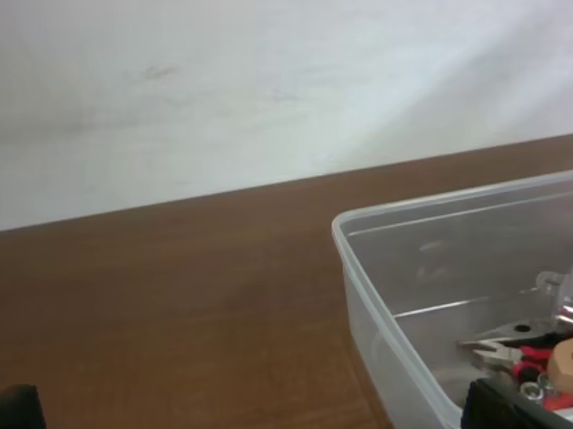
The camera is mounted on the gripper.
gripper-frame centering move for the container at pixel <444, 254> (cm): right by 14; down by 8
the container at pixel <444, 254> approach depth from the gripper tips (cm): 23
